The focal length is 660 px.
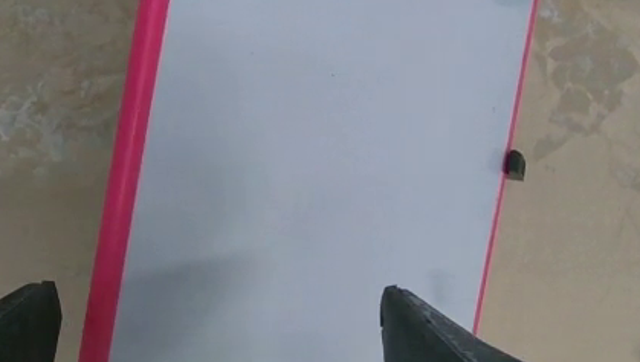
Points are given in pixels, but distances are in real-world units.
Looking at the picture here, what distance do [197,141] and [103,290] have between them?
4.3cm

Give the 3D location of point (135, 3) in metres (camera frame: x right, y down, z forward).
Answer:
(-0.094, -0.090, 0.325)

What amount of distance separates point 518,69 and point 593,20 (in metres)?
0.113

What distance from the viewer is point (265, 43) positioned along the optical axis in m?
0.179

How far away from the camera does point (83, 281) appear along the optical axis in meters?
0.319

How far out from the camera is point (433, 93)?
0.944 feet

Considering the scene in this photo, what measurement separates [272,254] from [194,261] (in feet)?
0.113

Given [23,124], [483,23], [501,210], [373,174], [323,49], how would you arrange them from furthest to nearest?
[501,210], [483,23], [23,124], [373,174], [323,49]

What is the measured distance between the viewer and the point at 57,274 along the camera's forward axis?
313 mm

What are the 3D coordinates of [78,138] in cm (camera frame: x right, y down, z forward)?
(-12.0, -2.1, 31.6)

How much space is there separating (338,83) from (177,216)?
8.1 cm

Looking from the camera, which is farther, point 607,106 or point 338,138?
point 607,106

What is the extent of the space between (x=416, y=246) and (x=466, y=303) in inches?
3.84

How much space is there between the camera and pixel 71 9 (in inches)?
12.25

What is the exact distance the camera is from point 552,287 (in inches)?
18.30

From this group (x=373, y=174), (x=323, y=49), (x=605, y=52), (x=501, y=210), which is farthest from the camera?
(x=605, y=52)

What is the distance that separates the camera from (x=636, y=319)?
504 mm

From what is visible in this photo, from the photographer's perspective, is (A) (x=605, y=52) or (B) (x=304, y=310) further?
(A) (x=605, y=52)

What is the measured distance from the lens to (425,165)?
293mm

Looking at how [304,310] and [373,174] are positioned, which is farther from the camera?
[373,174]

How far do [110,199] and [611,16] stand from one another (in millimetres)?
432

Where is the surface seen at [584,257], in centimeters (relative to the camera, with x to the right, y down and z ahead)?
(18.2, 5.3, 47.6)

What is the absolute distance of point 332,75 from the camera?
21.2 centimetres
